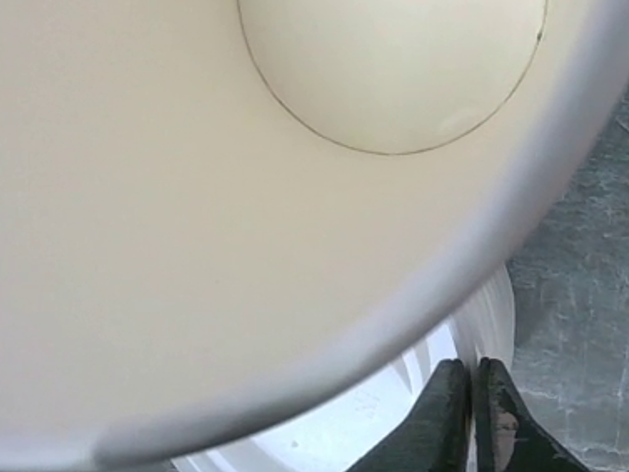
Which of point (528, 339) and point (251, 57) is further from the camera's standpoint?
point (528, 339)

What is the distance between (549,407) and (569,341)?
0.022m

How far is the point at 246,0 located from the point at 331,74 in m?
0.025

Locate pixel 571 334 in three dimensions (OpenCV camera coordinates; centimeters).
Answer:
(7.3, 2.8, 19.6)

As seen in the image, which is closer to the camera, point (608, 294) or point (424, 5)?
point (424, 5)

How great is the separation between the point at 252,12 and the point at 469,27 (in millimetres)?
49

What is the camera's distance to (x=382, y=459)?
0.093 metres

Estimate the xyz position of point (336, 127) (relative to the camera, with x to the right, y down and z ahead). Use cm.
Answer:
(0.6, -2.4, 16.9)

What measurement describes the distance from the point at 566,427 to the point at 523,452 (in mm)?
124

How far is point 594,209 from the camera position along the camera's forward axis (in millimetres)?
187

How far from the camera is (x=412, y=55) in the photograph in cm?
16.3

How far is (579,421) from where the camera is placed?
0.199 meters

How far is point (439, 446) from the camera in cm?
9.5

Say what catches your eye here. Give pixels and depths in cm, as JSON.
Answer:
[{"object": "white lid", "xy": [296, 452], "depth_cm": 17.8}]

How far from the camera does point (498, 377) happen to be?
0.127 metres

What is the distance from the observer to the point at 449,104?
162 mm

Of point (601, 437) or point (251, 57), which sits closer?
point (251, 57)

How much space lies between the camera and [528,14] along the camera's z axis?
0.505 ft
